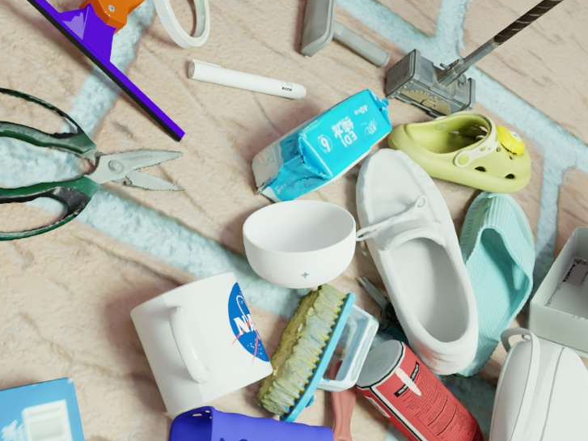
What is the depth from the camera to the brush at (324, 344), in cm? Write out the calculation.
Edge pixels: (347, 293), (290, 422)
Actual size parallel to the image plane ≈ 13.0 cm
Apparent size = √((347 - 290)² + (422 - 293)²) = 141 px
Focal length ≈ 740 px
Distance from the camera = focal length · actual size / apparent size = 740 · 13.0 / 141 = 68.2 cm
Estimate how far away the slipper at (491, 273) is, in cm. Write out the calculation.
Edge pixels: (482, 192), (478, 371)
Actual size parallel to the image plane ≈ 20.0 cm
Apparent size = √((482 - 478)² + (371 - 192)²) = 179 px
Distance from the camera = focal length · actual size / apparent size = 740 · 20.0 / 179 = 82.7 cm
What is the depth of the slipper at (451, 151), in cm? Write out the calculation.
Edge pixels: (389, 134), (531, 171)
Actual size parallel to the image plane ≈ 17.0 cm
Apparent size = √((531 - 389)² + (171 - 134)²) = 147 px
Distance from the camera = focal length · actual size / apparent size = 740 · 17.0 / 147 = 85.6 cm
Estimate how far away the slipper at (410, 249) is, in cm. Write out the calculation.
Edge pixels: (367, 157), (469, 365)
Actual size parallel to the image plane ≈ 23.4 cm
Apparent size = √((469 - 367)² + (365 - 157)²) = 232 px
Distance from the camera = focal length · actual size / apparent size = 740 · 23.4 / 232 = 74.6 cm
